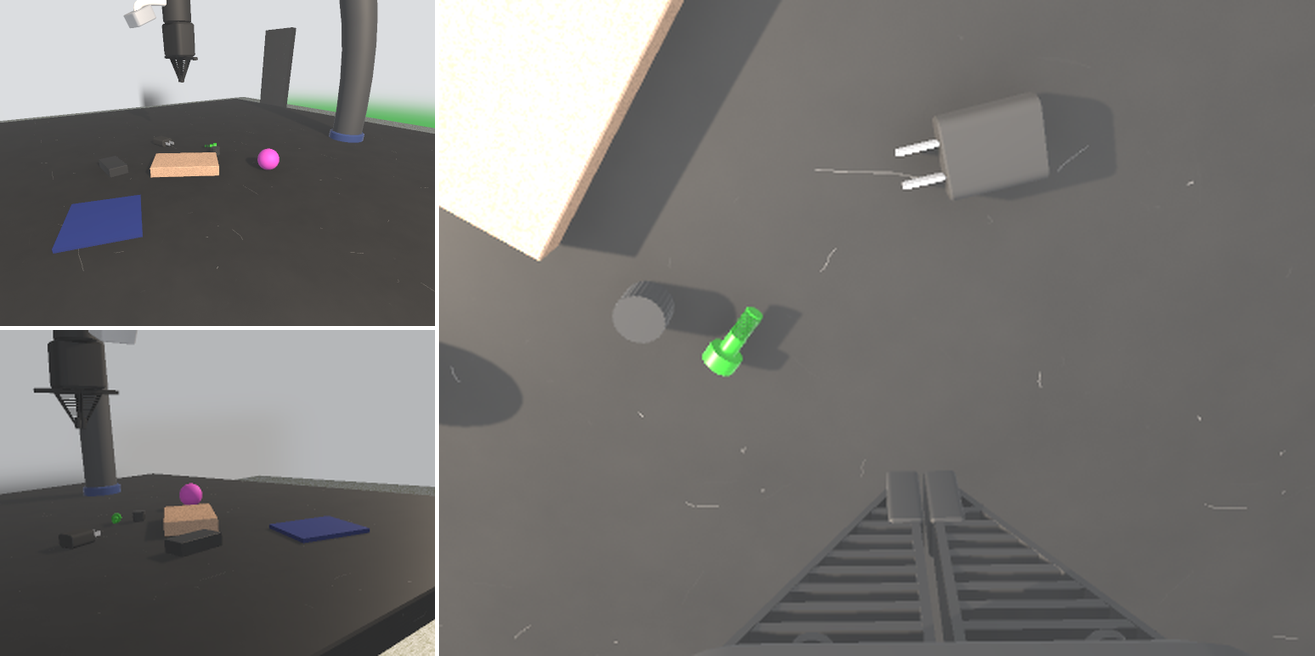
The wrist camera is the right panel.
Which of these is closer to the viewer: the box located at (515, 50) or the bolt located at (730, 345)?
The box.
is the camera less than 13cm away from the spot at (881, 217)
No.
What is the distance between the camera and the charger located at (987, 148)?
About 24.3cm.
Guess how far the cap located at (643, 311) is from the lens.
About 26.5cm.
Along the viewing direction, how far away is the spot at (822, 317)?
About 28.9cm.
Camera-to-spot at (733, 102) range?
About 24.9cm.
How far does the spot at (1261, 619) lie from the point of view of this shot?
About 38.3cm.
